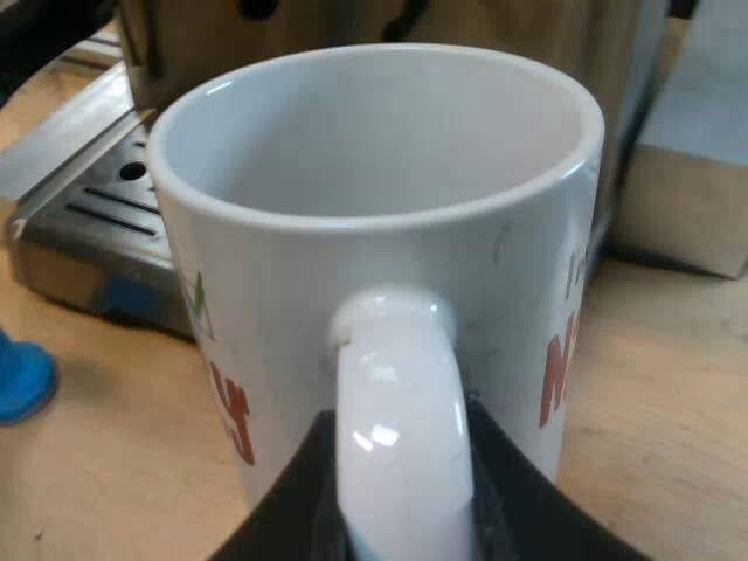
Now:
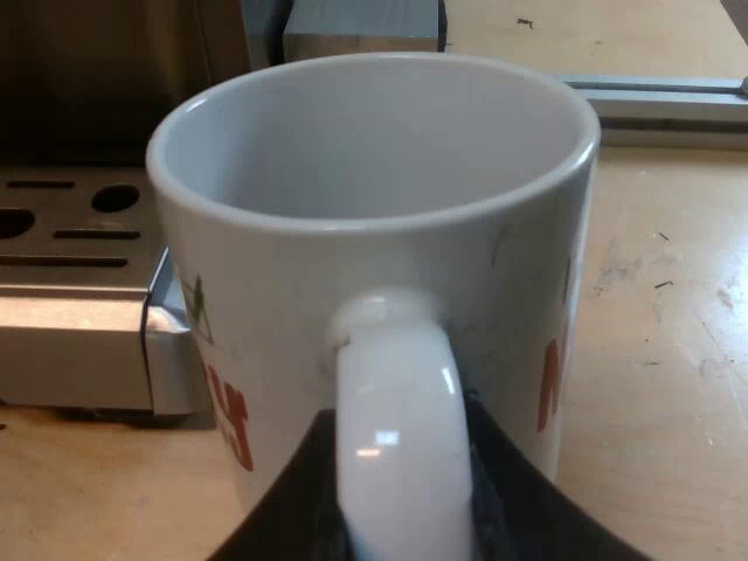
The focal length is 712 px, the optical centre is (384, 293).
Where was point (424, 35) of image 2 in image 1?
out of view
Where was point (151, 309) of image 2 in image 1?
hidden
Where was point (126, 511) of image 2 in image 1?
hidden
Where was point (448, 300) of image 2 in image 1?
moved
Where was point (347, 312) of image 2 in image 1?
moved
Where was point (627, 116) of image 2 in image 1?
out of view
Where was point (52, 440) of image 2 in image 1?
hidden
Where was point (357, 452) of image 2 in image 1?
moved
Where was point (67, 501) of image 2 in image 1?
hidden
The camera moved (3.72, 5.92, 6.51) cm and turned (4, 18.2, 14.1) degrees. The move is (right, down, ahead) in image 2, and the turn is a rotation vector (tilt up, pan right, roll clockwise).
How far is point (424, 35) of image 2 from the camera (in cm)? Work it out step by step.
Match in image 1: out of view, so can't triangulate
Depth by eye: about 35.2 cm
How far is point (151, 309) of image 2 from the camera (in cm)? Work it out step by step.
Match in image 1: hidden, so can't triangulate
Depth by eye: about 25.4 cm
